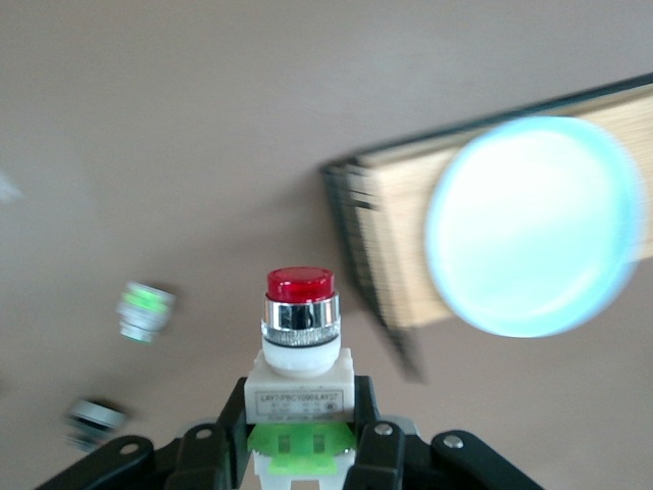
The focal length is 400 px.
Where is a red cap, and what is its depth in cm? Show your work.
Location: (291, 285)
Endpoints: (268, 285), (333, 285)
Span in pixels = 333 − 268 = 65 px
Real span ≈ 2.3 cm
Depth = focal length × real span ÷ span in pixels = 400 × 2.3 ÷ 65 = 14.2 cm
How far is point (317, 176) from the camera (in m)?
0.472
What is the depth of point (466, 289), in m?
0.336
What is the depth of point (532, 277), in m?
0.345
